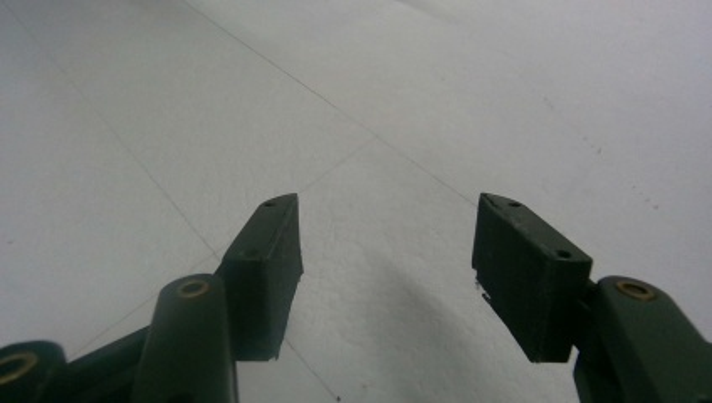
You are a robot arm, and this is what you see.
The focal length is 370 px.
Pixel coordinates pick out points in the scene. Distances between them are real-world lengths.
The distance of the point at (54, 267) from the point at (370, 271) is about 0.12 metres.
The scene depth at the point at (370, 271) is 0.14 metres.
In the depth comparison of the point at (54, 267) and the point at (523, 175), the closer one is the point at (54, 267).
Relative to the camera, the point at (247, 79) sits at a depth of 0.21 metres.
